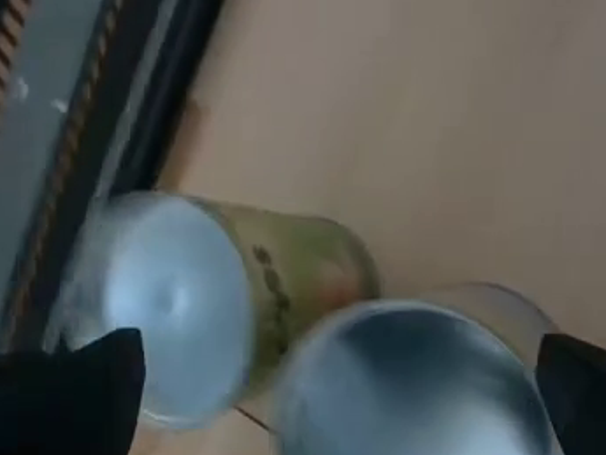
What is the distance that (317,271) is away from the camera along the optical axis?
18.0 centimetres

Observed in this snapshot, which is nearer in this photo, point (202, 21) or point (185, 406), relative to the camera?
point (185, 406)

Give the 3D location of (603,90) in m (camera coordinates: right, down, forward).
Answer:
(0.105, -0.048, 0.202)

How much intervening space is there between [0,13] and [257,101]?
1699 millimetres

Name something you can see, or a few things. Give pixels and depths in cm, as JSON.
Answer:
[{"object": "yellow-green label", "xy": [303, 271], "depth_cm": 17.0}]

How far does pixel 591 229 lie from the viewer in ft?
0.656

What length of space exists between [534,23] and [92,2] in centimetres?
152.2

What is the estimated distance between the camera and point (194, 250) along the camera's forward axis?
0.149 metres

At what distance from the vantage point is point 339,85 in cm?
26.1

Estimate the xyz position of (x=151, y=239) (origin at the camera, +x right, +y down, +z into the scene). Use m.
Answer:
(-0.041, 0.003, 0.155)

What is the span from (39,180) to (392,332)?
1620 millimetres

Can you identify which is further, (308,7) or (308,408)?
(308,7)

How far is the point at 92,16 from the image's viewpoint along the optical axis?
4.924ft

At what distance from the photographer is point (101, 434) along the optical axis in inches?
3.33

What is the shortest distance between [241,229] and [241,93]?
0.514 feet

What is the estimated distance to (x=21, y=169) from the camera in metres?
1.593

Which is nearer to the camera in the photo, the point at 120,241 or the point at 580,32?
the point at 120,241

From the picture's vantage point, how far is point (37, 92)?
157.7cm
